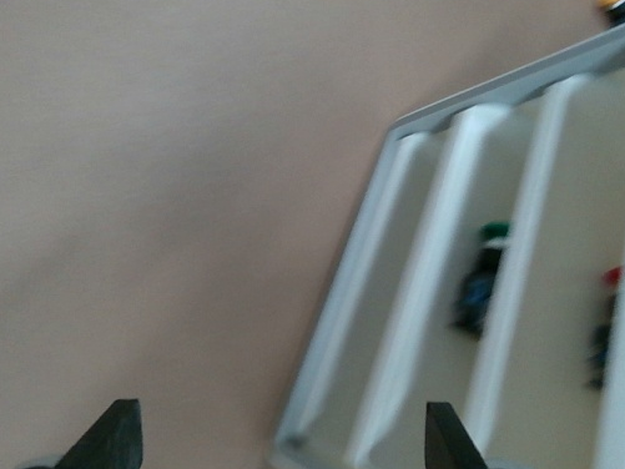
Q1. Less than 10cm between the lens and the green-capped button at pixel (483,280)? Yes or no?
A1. No.

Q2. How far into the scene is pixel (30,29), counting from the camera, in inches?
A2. 11in.

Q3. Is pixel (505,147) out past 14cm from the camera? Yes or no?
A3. Yes.

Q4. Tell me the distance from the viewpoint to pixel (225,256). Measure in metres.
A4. 0.32m.

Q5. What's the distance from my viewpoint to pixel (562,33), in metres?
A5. 0.60m.

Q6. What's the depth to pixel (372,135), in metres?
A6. 0.41m.

